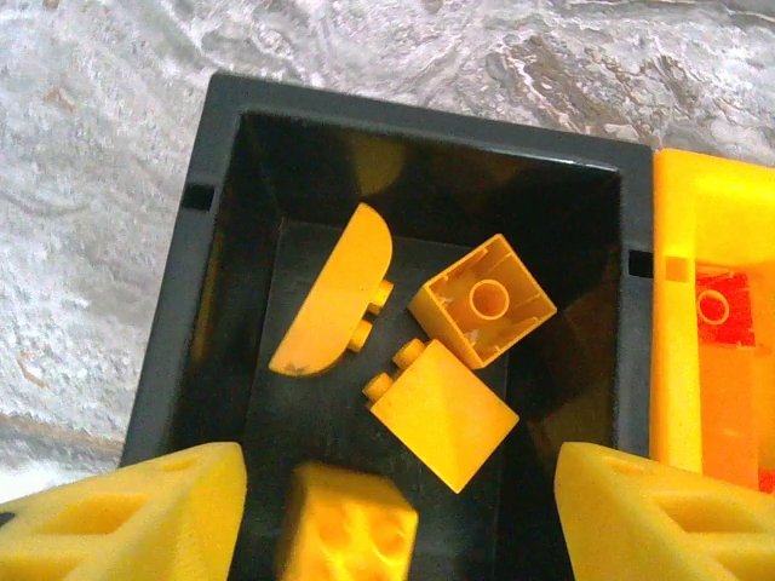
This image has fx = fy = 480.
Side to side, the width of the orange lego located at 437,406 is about 4 cm.
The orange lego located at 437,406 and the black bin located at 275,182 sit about 9 cm from each other.
